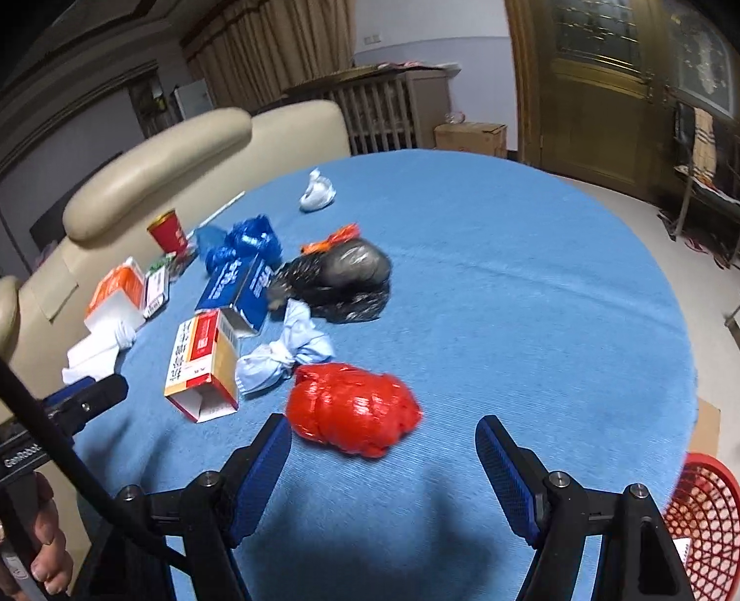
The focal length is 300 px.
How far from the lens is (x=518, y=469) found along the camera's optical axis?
0.230 ft

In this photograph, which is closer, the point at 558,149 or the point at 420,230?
the point at 420,230

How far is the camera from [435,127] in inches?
77.73

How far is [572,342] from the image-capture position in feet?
0.660

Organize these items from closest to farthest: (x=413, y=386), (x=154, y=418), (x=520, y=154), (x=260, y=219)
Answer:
(x=413, y=386) → (x=154, y=418) → (x=260, y=219) → (x=520, y=154)

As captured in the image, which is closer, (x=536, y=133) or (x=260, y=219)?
(x=260, y=219)

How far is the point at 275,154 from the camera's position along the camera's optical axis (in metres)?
0.755

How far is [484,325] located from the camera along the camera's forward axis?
0.234 meters

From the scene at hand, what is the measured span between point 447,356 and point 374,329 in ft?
0.220

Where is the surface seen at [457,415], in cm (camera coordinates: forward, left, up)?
(18.2, -5.7, -7.4)

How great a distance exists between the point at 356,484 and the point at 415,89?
2.161m

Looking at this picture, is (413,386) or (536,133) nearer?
(413,386)

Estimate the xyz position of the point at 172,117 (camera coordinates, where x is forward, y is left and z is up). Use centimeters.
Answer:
(310.1, 284.4, 275.9)

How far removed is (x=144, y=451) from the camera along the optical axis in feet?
0.653

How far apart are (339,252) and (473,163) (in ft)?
1.437

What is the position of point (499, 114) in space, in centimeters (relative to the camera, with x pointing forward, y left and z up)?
(195.6, -101.3, 154.3)

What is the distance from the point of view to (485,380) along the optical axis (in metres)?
0.197

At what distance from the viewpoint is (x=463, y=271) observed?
290 millimetres

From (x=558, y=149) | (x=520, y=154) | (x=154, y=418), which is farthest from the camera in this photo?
(x=520, y=154)

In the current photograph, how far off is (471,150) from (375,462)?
2.218 m

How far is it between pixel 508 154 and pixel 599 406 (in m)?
2.585

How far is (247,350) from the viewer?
0.882 feet
